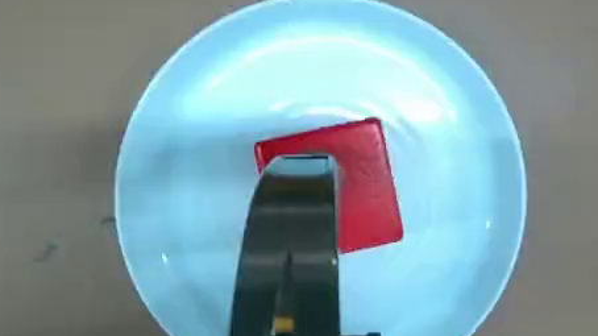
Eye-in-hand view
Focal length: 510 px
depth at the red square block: 20.6 centimetres
